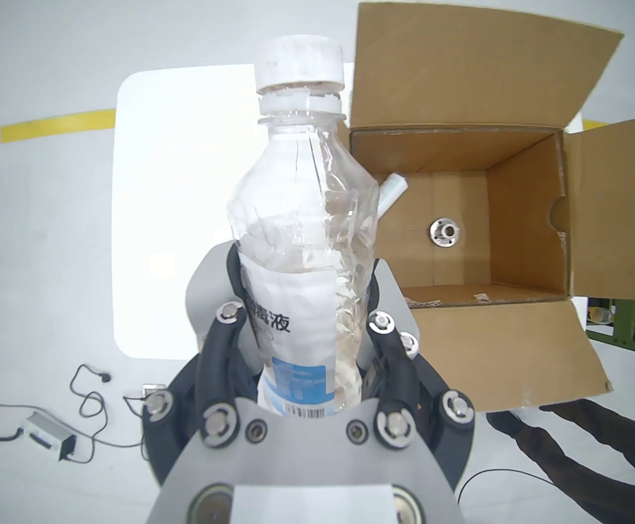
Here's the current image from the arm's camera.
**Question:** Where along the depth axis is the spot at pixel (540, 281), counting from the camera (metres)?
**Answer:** 0.352 m.

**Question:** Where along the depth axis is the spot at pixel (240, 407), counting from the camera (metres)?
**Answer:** 0.062 m.

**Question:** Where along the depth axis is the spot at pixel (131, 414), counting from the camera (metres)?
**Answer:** 1.065 m.

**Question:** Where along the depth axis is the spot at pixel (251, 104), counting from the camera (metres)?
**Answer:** 0.488 m.

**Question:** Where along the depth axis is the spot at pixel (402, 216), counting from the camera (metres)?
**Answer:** 0.473 m.

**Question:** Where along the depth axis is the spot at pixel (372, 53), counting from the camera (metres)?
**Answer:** 0.238 m.

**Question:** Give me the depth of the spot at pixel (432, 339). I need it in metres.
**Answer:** 0.302 m.

